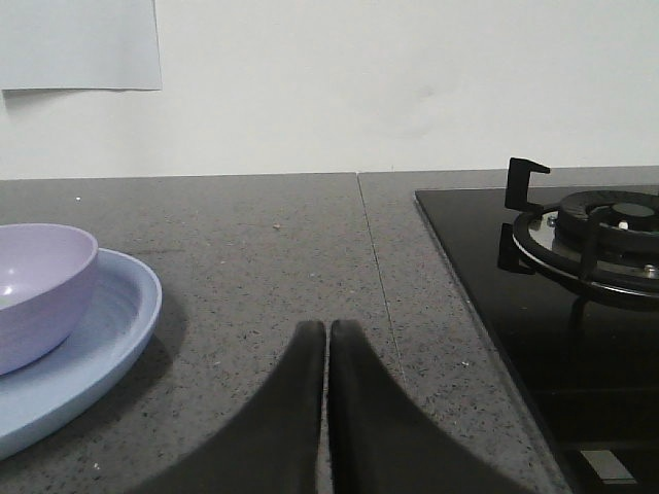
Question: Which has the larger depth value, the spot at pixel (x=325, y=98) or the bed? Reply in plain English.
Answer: I can't find the bed in this picture.

